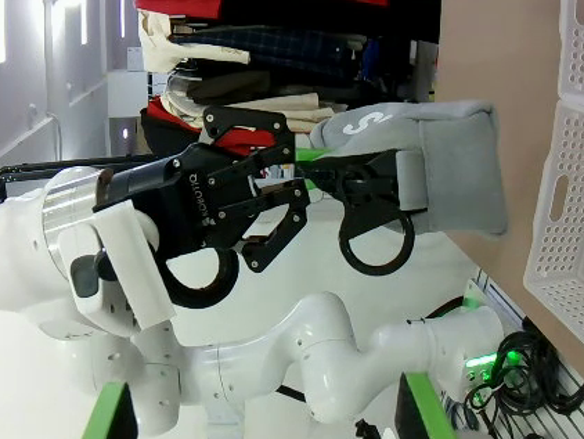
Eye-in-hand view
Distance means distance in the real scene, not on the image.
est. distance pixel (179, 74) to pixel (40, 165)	0.77 m
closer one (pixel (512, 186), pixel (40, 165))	pixel (512, 186)
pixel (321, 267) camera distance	1.96 m
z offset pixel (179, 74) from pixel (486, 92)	1.10 m
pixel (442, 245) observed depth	2.04 m
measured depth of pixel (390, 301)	2.07 m
